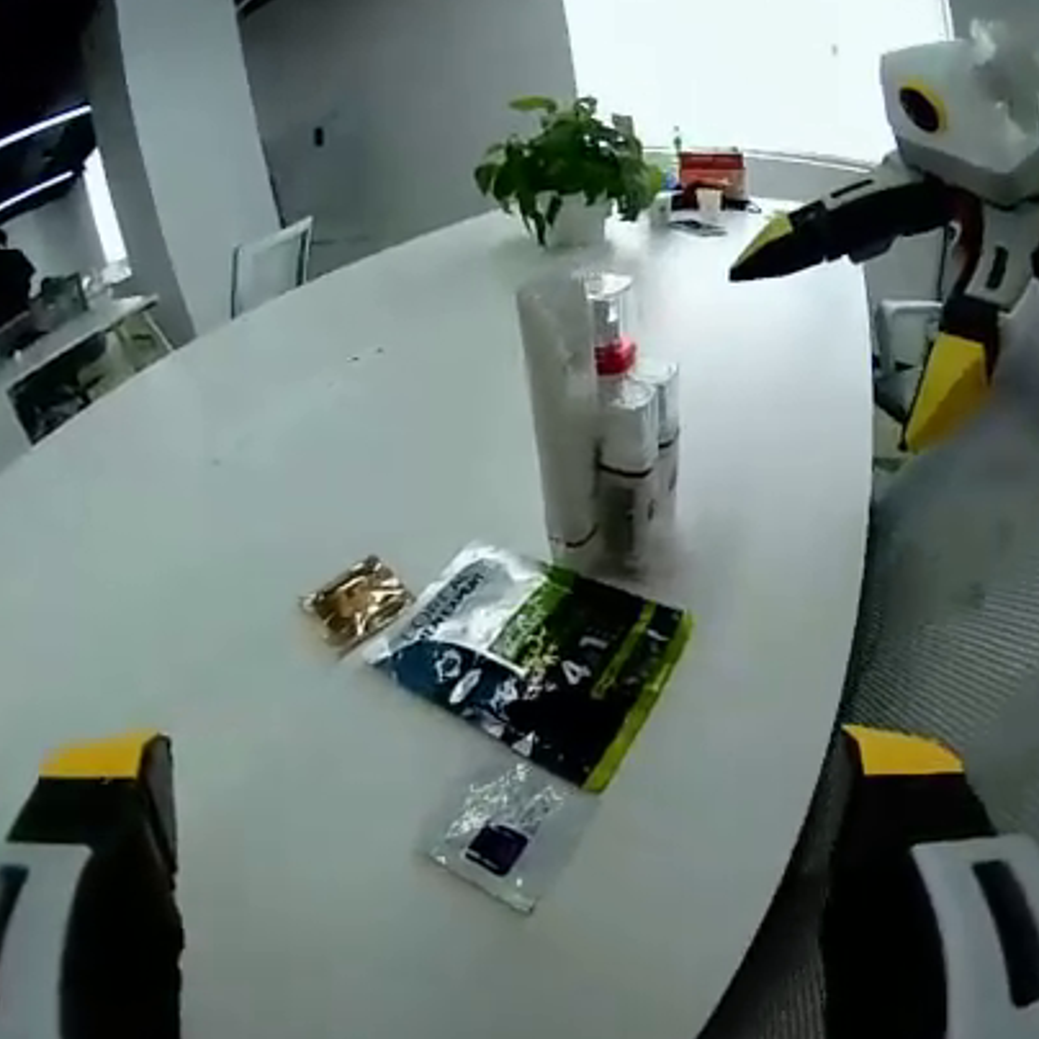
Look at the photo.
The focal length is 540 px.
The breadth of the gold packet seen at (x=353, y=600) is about 0.059 m.
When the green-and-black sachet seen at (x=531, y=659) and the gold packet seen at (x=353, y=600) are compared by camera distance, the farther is the gold packet.
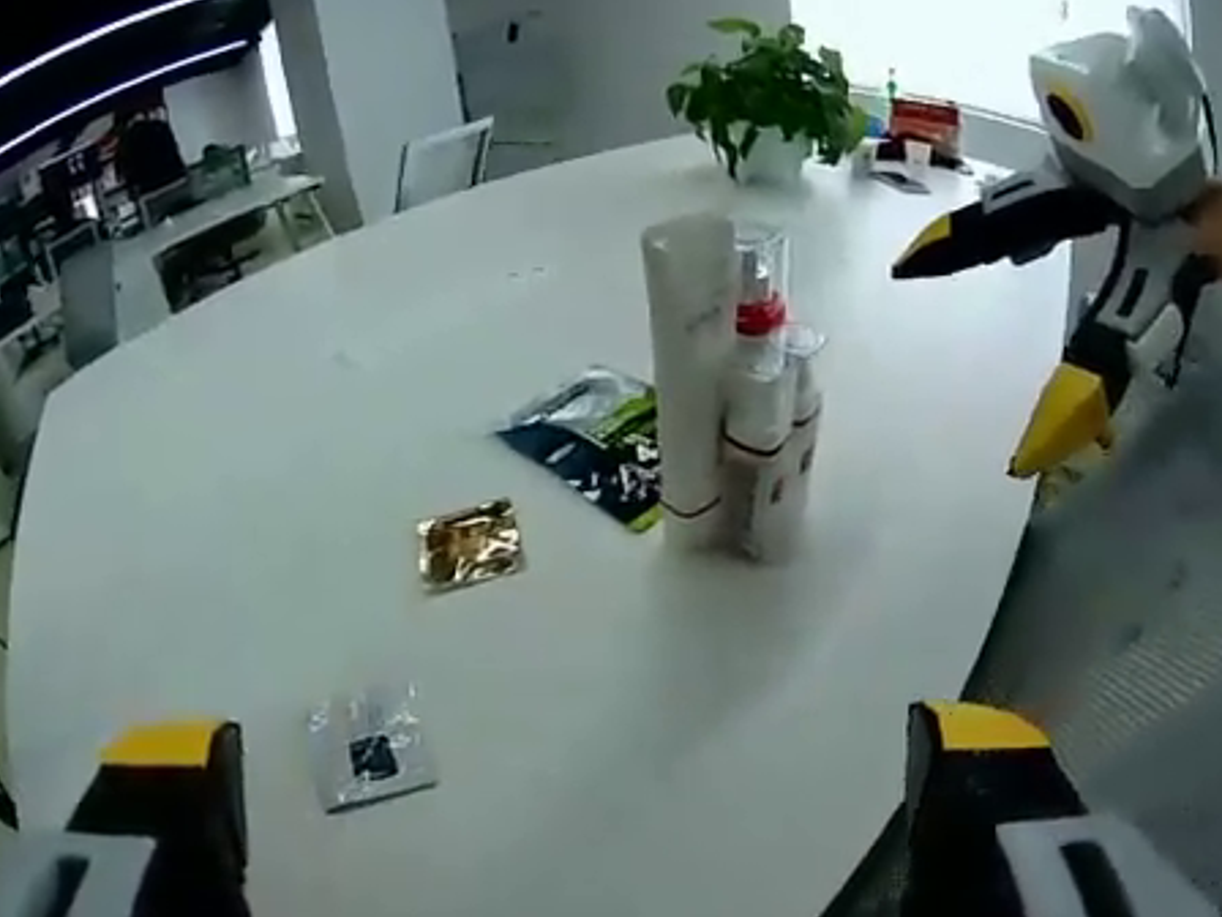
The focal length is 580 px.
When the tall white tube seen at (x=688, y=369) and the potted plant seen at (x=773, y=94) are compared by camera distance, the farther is the potted plant.
